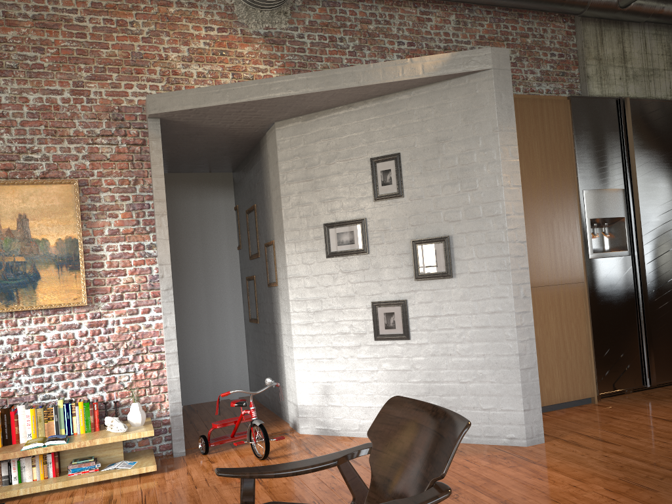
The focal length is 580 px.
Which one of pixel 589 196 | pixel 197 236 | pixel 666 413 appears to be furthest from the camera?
pixel 197 236

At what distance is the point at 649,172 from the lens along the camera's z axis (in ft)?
19.8

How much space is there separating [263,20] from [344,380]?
349cm

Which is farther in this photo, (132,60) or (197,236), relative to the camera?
(197,236)

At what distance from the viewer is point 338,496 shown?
3.77m

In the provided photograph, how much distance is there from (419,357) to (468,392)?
494mm

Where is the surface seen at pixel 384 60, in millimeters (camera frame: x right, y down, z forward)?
(503, -2189, 6062)

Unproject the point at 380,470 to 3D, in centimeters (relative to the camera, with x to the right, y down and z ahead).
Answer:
(21, 92, 267)

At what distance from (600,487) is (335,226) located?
2890mm

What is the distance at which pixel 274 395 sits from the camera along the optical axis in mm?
6372

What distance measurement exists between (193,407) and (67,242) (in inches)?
119

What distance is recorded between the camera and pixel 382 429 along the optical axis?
9.26 feet

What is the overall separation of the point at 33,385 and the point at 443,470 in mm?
3894

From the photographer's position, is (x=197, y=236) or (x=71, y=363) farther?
(x=197, y=236)

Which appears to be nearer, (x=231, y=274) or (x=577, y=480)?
(x=577, y=480)

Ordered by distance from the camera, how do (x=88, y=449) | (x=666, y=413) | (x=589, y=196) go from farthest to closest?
(x=589, y=196), (x=666, y=413), (x=88, y=449)

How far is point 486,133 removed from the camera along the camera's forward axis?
4.59 m

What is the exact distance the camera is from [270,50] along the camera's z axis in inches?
222

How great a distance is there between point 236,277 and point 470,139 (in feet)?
13.1

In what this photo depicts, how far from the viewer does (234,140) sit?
6100 millimetres

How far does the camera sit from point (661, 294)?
601 cm

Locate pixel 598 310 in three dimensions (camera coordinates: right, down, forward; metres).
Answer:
(2.58, 0.39, 5.71)

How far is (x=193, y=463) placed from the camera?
15.7 ft
